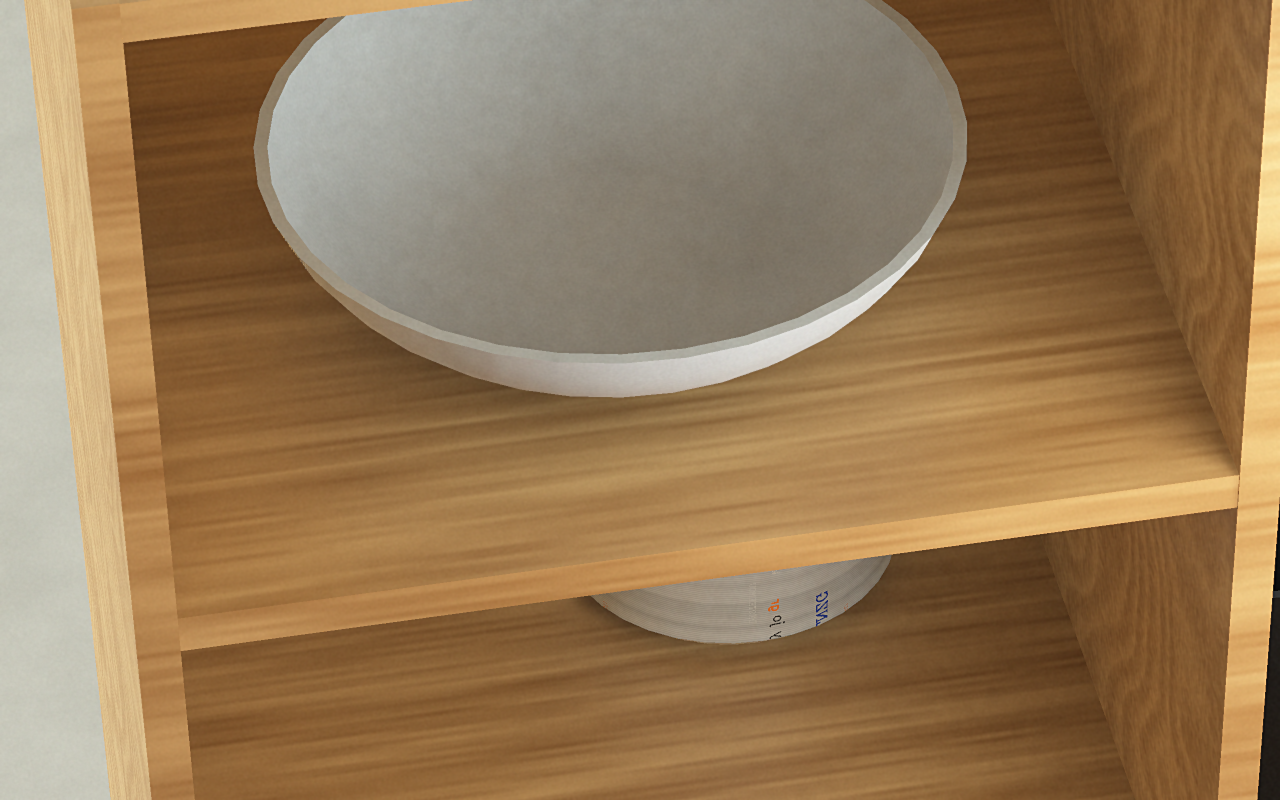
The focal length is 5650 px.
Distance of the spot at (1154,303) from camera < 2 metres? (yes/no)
yes
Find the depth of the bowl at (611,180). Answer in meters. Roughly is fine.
Somewhere near 1.3 metres.
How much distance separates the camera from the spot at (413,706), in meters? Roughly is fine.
I'd estimate 1.4 metres.
